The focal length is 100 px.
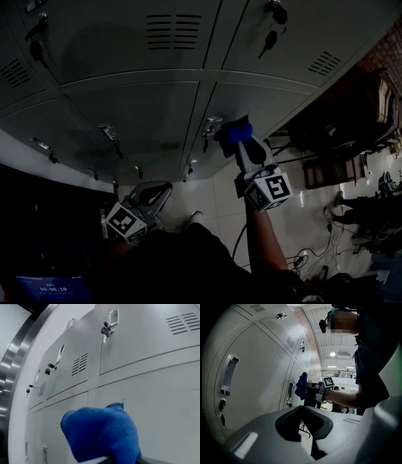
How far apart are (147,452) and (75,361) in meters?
0.335

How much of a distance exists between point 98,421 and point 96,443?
0.027m

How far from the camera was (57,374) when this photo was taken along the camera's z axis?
427 millimetres

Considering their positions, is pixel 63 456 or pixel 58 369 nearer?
pixel 63 456

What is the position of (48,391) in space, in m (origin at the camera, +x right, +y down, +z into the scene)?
(-0.217, 0.024, 0.430)

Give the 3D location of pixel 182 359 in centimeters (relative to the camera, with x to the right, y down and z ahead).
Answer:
(13.3, -4.9, 13.7)

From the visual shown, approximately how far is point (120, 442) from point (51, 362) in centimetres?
56.8

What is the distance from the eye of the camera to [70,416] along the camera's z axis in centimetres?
12.3

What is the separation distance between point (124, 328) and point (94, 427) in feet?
0.873

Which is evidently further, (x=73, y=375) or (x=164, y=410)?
(x=73, y=375)

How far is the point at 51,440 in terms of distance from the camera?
296mm

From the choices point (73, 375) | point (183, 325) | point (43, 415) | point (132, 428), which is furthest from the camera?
point (43, 415)

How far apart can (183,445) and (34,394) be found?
0.698 meters

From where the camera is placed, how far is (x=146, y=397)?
154 millimetres

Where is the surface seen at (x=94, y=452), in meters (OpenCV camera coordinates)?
(-0.010, 0.080, 0.105)

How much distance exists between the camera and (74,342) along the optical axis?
437 millimetres

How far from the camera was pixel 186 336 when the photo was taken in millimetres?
147

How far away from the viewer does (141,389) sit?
166mm

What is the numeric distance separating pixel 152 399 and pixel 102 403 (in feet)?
0.343

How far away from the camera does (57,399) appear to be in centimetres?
34.7

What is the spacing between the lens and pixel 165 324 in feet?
0.616

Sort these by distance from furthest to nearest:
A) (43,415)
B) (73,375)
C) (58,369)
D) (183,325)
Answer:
(58,369) > (43,415) > (73,375) > (183,325)
